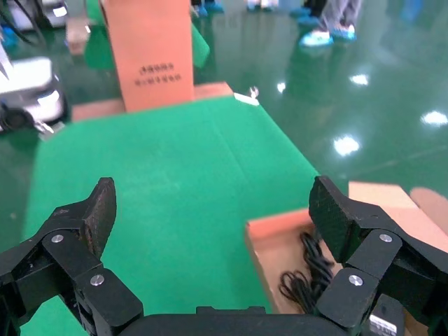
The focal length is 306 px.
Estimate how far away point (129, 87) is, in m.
1.690
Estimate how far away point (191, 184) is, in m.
0.643
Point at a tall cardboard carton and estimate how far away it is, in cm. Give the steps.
Location: (152, 52)
Opposite edges: (113, 56), (191, 51)
Apparent size = √((191 - 113)² + (56 - 51)²) = 78 px
Actual size ≈ 41.3 cm
Depth = focal length · actual size / apparent size = 306 · 41.3 / 78 = 162.0 cm
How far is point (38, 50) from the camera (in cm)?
304.0
